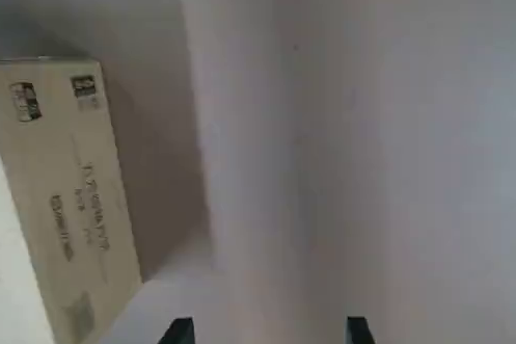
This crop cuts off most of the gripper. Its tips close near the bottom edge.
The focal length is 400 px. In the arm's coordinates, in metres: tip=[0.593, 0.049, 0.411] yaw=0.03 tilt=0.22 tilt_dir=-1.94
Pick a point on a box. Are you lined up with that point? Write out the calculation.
Box: at (45, 208)
Where the gripper would land: (315, 135)
Gap right in the picture: about -0.278 m
Gap up in the picture: about -0.047 m
Picture right, in the arm's axes = (cos(yaw), sin(yaw)) = (cos(0.03), sin(0.03)) = (1.000, 0.030)
Picture up, in the arm's axes = (-sin(yaw), cos(yaw)) = (-0.030, 1.000)
Move = gap right * picture right + gap up * picture up = -0.278 * (1.000, 0.030) + (-0.047) * (-0.030, 1.000) = (-0.277, -0.055) m
New position = tip + move = (0.593, 0.049) + (-0.277, -0.055) = (0.316, -0.006) m
Length of the move = sqrt((-0.277)^2 + (-0.055)^2) = 0.282 m
Lined up (within 0.02 m)? 0.282 >= 0.02, so no
